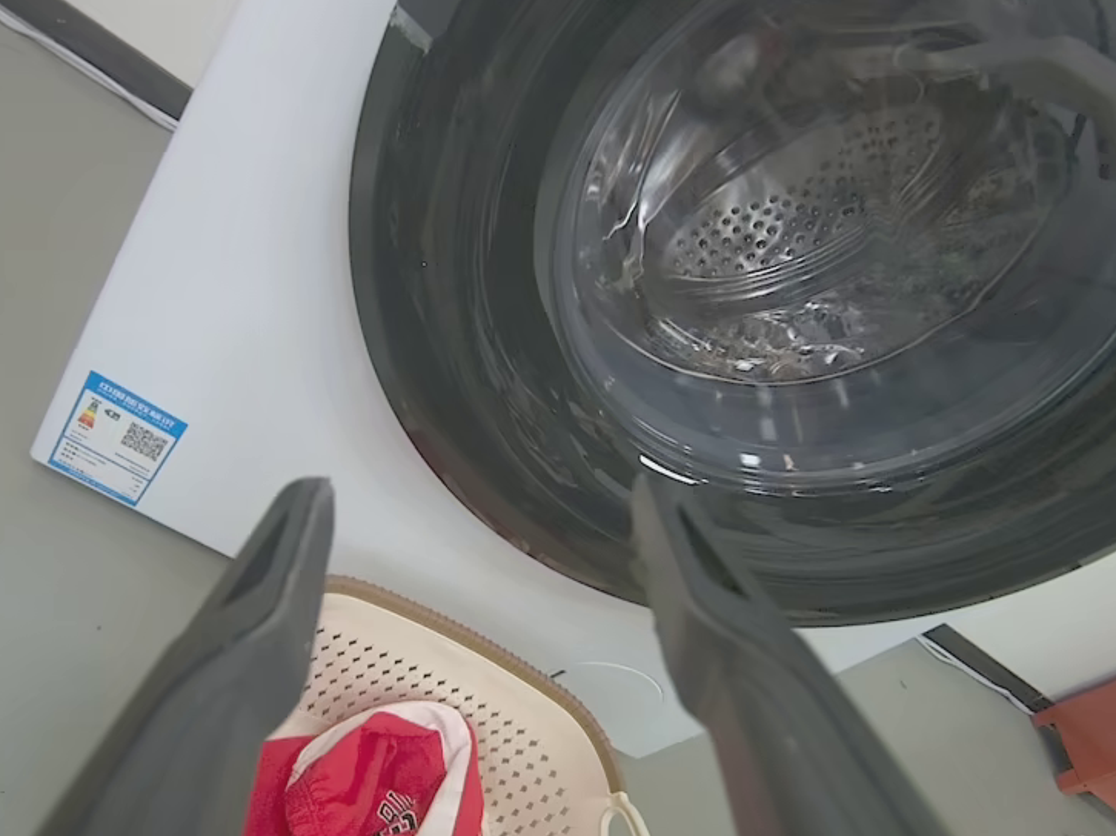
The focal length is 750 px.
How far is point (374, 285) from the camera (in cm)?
39.2
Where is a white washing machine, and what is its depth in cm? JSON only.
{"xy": [861, 192], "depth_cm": 39.5}
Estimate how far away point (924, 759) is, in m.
1.065
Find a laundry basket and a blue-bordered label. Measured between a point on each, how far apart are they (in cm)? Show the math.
Laundry basket: pixel (397, 653), depth ~ 53.0 cm
Blue-bordered label: pixel (117, 438), depth ~ 51.5 cm
Gap in the image plane ~ 24.6 cm
Depth gap = 53.0 - 51.5 = 1.5 cm
Distance = sqrt(gap in the image plane**2 + depth gap**2) = sqrt(24.6**2 + 1.5**2) = 24.6 cm
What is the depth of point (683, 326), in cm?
45.2
